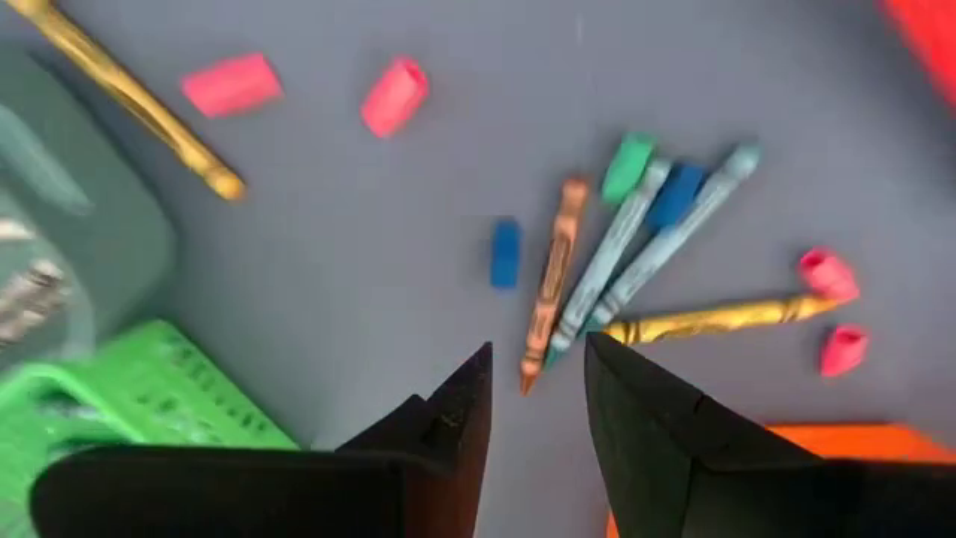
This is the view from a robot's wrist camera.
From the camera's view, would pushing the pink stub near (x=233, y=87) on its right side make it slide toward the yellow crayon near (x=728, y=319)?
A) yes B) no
B

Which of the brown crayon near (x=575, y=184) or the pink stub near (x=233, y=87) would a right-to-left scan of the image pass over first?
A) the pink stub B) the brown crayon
B

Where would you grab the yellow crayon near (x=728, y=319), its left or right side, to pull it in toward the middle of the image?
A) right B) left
B

